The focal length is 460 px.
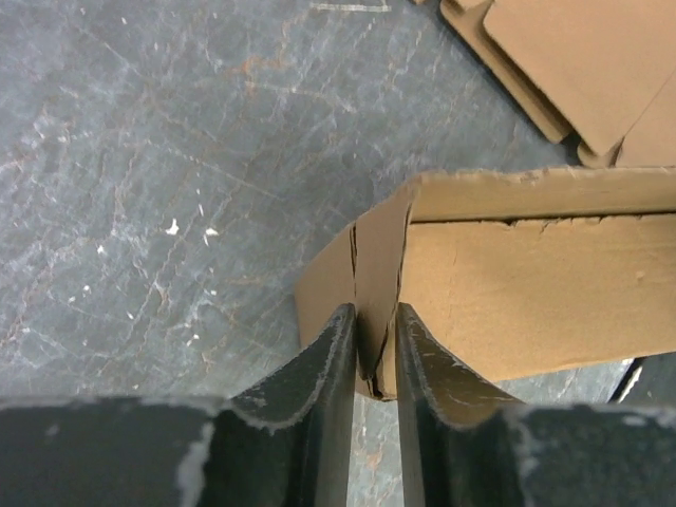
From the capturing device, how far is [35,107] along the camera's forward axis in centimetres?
32.0

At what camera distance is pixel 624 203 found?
17.4 cm

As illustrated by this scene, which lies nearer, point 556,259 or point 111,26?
point 556,259

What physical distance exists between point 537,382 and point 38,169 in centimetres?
39.5

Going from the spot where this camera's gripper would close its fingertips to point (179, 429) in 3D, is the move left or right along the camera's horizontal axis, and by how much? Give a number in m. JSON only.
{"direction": "left", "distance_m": 0.023}

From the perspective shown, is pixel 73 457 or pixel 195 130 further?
pixel 195 130

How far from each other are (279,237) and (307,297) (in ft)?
0.220

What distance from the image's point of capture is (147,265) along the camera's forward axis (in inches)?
12.53

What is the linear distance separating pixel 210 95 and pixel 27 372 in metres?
0.217

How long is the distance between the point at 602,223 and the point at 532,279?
4.3 cm

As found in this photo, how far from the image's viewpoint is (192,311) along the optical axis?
31.9 centimetres

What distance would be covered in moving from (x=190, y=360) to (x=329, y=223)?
13.5cm

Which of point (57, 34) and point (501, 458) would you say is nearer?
point (501, 458)

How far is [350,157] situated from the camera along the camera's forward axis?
14.08 inches

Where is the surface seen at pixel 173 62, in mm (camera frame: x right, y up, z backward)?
(-118, 139, -343)

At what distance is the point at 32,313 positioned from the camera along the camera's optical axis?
302 millimetres

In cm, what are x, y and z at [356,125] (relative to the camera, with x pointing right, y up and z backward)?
(1.5, 10.2, -36.3)

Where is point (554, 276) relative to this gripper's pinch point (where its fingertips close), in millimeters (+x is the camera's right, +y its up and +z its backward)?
(74, 10, -25)

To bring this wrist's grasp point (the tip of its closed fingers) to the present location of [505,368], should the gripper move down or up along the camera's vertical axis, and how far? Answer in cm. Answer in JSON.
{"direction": "down", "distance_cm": 2.3}

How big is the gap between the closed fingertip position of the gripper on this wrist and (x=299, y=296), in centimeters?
17.3

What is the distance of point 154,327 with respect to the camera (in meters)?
0.313

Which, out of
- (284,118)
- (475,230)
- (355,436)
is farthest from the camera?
(284,118)

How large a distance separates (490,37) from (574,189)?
0.936 feet

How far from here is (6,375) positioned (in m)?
0.294

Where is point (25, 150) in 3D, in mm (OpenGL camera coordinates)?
(-202, 67, -315)

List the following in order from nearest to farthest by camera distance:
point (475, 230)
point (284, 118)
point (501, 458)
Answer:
point (501, 458), point (475, 230), point (284, 118)

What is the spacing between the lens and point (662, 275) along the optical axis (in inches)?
7.18
